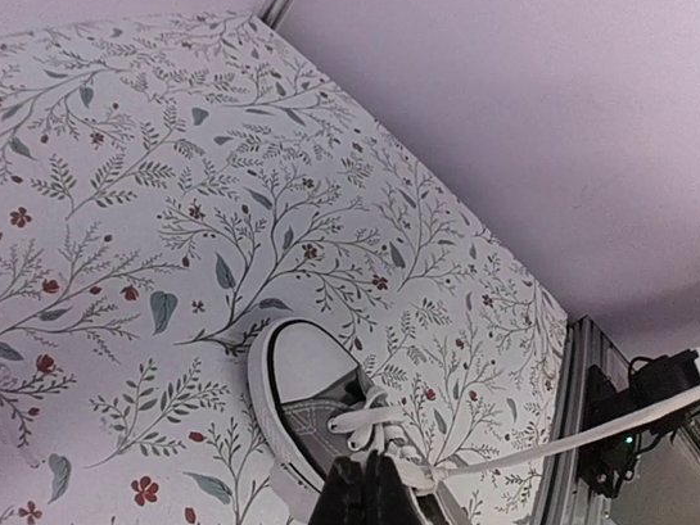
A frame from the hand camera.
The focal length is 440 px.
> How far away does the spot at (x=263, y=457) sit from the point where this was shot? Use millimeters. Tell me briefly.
The camera is separated from the spot at (x=263, y=457) by 258 millimeters.
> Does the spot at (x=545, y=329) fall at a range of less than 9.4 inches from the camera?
no
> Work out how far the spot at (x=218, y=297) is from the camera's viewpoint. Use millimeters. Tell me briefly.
Measured from the camera, the spot at (x=218, y=297) is 310 millimeters away.
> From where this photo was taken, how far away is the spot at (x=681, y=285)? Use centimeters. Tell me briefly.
The depth of the spot at (x=681, y=285) is 54.3 centimeters.
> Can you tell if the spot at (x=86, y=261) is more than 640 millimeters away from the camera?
no
